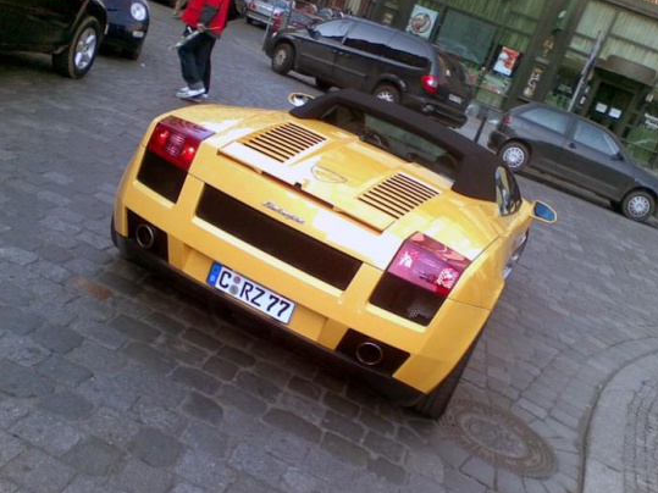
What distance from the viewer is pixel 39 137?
597cm

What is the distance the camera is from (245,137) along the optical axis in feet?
12.0

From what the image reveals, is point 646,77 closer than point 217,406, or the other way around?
point 217,406

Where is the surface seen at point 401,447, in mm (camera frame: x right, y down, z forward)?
(347, 966, 3554)

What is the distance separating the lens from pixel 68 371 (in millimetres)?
3114

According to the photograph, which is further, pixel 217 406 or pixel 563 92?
pixel 563 92

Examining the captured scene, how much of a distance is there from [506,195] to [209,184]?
2.12 m

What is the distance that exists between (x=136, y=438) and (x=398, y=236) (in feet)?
4.46

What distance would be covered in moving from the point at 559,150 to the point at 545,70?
10.3 meters

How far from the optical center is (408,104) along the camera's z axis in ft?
49.4

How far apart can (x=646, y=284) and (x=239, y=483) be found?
7.82m

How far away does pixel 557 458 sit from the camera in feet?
13.2

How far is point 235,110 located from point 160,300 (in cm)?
118

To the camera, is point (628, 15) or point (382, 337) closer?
point (382, 337)

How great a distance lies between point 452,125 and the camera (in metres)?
15.5

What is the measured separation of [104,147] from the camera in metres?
6.36

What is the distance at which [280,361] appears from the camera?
3.89 metres

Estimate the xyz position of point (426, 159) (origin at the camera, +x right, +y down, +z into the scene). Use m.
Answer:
(0.58, -0.51, 4.34)

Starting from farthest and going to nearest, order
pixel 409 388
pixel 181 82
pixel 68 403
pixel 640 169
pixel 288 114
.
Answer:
pixel 640 169
pixel 181 82
pixel 288 114
pixel 409 388
pixel 68 403

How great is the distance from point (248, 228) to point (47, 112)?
415 centimetres

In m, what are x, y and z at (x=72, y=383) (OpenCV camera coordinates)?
(-1.06, 0.57, 3.04)

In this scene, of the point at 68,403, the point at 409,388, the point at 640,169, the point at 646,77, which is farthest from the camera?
the point at 646,77

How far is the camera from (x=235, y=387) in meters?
3.48
